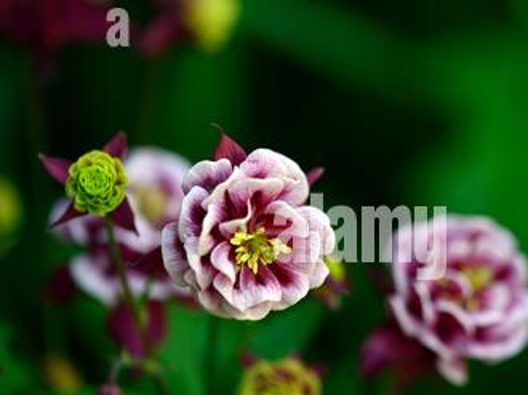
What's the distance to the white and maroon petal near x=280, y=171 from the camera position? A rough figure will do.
47 cm.
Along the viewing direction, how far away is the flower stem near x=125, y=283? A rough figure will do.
50 cm.
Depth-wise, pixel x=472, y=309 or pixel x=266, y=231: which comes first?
Pixel x=266, y=231.
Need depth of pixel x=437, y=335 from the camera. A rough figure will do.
54 cm.
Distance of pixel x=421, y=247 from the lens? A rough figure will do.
54 cm.
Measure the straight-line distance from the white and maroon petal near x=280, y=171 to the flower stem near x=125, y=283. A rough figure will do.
6 cm.
